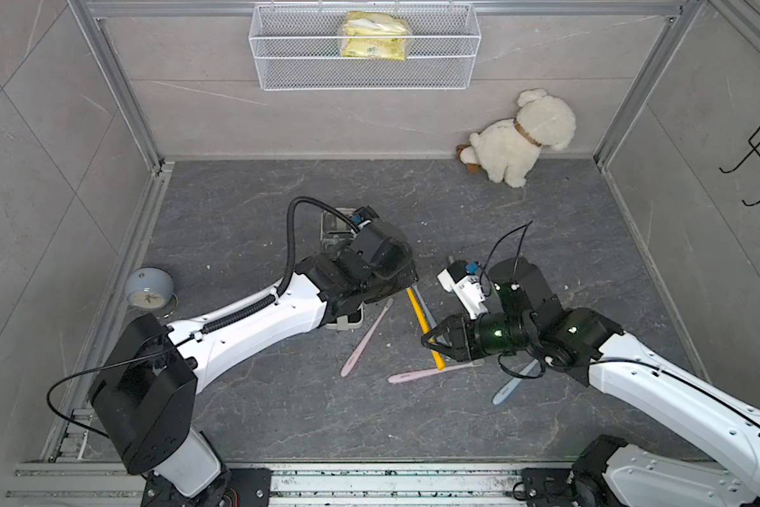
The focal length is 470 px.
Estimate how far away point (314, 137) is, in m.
1.230
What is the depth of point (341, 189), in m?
1.164
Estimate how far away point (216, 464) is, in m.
0.633
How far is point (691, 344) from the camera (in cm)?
96.9
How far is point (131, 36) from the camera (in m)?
1.003
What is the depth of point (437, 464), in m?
0.786
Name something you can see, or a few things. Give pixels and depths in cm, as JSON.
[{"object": "cream toothbrush holder organizer", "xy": [341, 229], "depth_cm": 108.0}, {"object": "white plush dog toy", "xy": [506, 150], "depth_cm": 111.5}, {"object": "yellow wipes packet", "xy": [378, 35], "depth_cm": 89.2}, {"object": "white wire mesh basket", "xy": [443, 49], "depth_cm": 90.7}]
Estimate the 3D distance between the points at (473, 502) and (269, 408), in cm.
37.0
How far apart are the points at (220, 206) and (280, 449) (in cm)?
57.0
